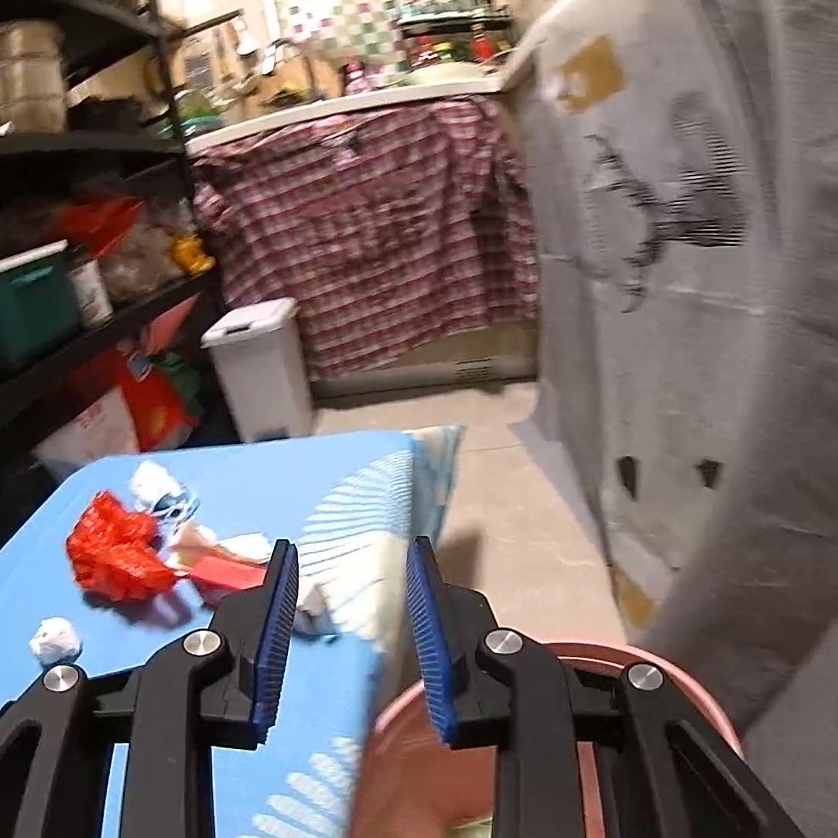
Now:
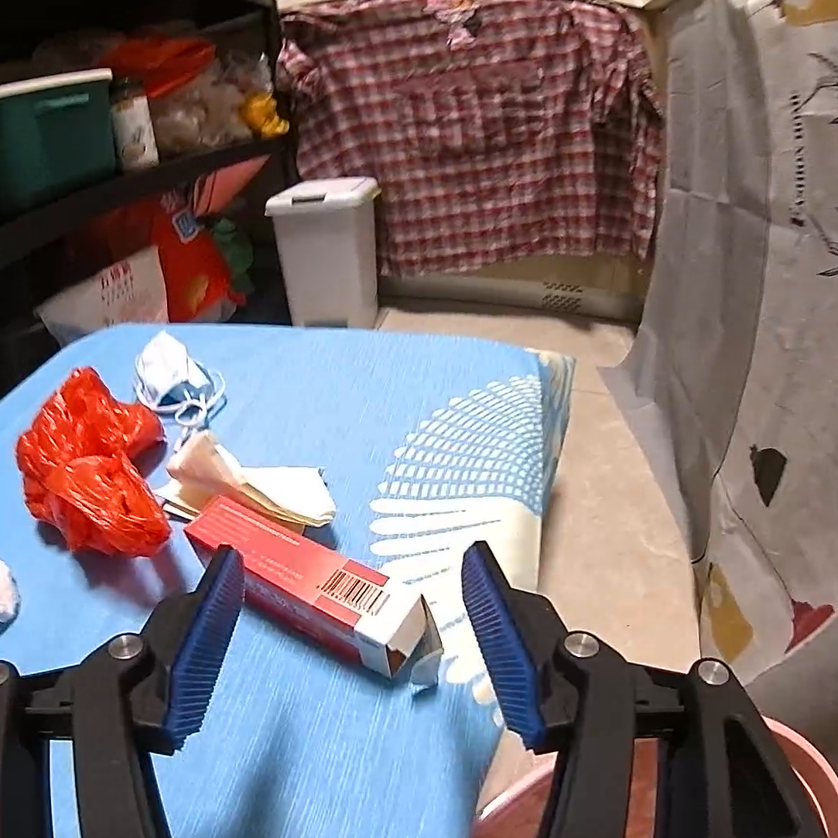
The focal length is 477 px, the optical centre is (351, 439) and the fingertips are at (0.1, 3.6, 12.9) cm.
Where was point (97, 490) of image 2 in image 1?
[132, 558]
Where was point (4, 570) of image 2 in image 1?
[68, 624]
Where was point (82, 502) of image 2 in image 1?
[125, 565]
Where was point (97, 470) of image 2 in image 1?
[128, 549]
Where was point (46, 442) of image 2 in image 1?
[89, 539]
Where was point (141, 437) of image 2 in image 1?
[147, 532]
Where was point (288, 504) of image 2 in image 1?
[244, 553]
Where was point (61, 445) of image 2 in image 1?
[99, 539]
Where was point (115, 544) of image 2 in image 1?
[150, 585]
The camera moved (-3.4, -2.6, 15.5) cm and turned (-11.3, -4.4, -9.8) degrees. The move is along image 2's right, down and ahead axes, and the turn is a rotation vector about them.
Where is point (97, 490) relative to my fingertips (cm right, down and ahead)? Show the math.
In image 1: (132, 558)
Lens distortion: too large to triangulate
Estimated depth ≈ 19.0 cm
Right of the camera ≈ -11.3 cm
Down from the camera ≈ 2.3 cm
From the fingertips = (right, down, depth) − fingertips = (-11.3, 2.3, 19.0) − (0.1, 3.6, 12.9) = (-11.4, -1.3, 6.1) cm
If I closed now, would that point be between the fingertips? no
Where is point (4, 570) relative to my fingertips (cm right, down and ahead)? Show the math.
In image 1: (68, 624)
Lens distortion: noticeable, but triangulation still works here
Without the rotation = (68, 624) rotated by (11.3, 4.4, 9.8) degrees = (109, 475)
Disparity in x = 109 − 4 = 105 px
Pixels from centre = 109 − 351 = -242 px
Depth = (focal length × move right − pixels from centre × move ahead) / disparity = (477 × (-3.4) − (-242) × 15.5) / 105 = (-1621.8 − (-3751)) / 105 = 2129.2 / 105 = 20.3 cm
Right of the camera ≈ -19.1 cm
Down from the camera ≈ 7.2 cm
From the fingertips = (right, down, depth) − fingertips = (-19.1, 7.2, 20.3) − (0.1, 3.6, 12.9) = (-19.2, 3.6, 7.4) cm
If I closed now, would that point be between the fingertips? no
